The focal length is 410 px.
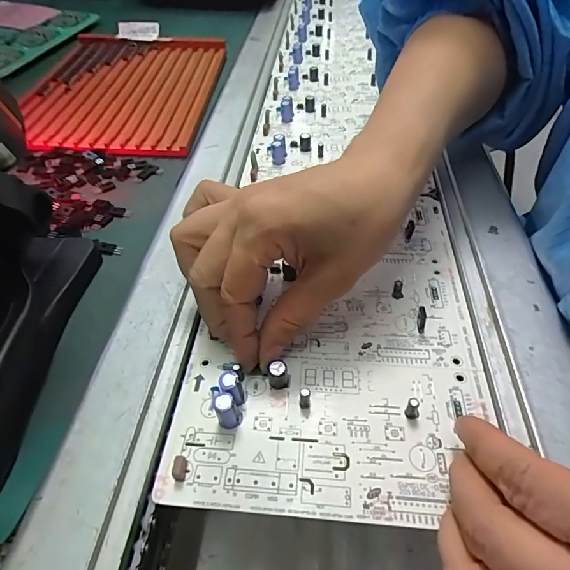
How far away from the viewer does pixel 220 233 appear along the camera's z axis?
20.5 cm

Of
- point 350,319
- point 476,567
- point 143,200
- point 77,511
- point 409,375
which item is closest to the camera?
point 476,567

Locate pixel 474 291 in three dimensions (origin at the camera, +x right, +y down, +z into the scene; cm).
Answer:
(11.4, 0.4, 24.8)

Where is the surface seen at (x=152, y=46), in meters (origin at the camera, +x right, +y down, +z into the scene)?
(-0.160, -0.287, 0.495)

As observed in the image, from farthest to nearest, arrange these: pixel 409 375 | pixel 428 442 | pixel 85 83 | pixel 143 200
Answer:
pixel 85 83 > pixel 143 200 > pixel 409 375 > pixel 428 442

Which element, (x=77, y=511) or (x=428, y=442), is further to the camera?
(x=428, y=442)

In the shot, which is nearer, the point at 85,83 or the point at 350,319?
the point at 350,319

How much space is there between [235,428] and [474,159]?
266 mm

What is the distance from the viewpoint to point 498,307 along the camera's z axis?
232 mm

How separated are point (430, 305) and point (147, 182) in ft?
0.790

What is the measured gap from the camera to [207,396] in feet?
0.700

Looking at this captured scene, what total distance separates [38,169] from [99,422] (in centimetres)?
24.2

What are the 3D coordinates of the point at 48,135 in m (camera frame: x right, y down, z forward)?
(-0.208, -0.132, 0.363)

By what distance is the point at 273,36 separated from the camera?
1.814ft

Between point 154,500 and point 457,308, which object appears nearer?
point 154,500

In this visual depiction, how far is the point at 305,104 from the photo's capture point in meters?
0.416

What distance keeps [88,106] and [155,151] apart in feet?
0.356

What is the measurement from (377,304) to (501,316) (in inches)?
2.66

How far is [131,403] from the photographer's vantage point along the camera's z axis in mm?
200

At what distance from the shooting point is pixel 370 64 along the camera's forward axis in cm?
49.2

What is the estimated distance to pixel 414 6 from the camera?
26.5 cm

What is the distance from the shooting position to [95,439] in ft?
0.616

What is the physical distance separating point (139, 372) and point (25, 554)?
83 mm
